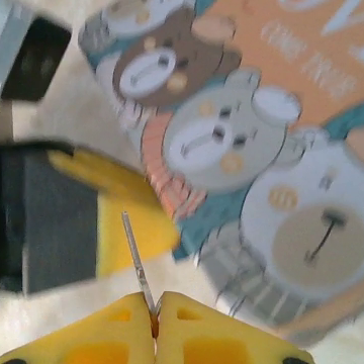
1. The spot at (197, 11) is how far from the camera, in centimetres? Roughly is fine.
17
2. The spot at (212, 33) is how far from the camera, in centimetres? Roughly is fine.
16
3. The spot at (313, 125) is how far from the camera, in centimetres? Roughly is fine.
13
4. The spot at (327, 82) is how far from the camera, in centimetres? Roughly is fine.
13
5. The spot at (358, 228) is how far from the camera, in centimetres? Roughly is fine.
11
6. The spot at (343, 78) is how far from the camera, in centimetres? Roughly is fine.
13
